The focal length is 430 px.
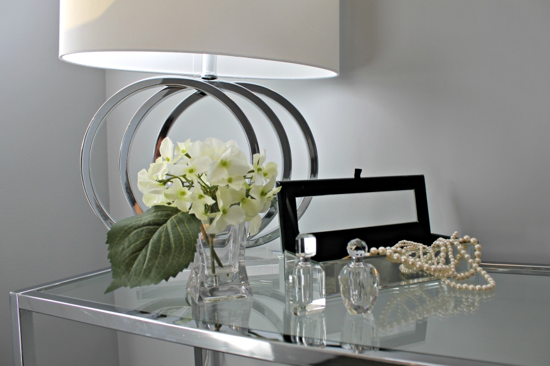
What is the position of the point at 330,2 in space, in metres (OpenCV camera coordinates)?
(0.10, -0.34, 0.81)

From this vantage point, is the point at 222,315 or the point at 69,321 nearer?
the point at 222,315

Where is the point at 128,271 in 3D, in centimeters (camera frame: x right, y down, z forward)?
(-18, 11, 52)

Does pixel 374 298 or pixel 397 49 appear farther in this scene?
pixel 397 49

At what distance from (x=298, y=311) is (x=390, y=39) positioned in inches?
25.4

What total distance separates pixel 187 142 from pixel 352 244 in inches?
11.3

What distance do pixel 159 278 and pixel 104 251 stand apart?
3.00ft

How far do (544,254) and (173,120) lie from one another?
78 cm

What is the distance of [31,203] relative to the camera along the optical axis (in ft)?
3.70

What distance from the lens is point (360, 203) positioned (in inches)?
39.2

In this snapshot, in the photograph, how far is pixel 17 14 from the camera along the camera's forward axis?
3.59 feet

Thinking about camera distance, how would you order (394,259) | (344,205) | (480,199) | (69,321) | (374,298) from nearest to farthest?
(374,298), (394,259), (480,199), (344,205), (69,321)

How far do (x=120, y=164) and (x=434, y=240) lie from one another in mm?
627

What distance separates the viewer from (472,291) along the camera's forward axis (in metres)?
0.65

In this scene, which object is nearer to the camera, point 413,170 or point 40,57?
point 413,170

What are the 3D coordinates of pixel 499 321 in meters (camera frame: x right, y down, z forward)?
(0.28, 0.17, 0.54)

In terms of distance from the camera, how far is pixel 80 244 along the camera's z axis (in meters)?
1.26

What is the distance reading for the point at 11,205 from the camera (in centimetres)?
108

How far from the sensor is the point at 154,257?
532mm

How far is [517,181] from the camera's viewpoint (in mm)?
826

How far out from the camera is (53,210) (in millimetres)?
1179

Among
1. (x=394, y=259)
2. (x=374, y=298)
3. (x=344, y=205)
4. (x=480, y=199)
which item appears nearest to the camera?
(x=374, y=298)

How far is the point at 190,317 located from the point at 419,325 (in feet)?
0.93
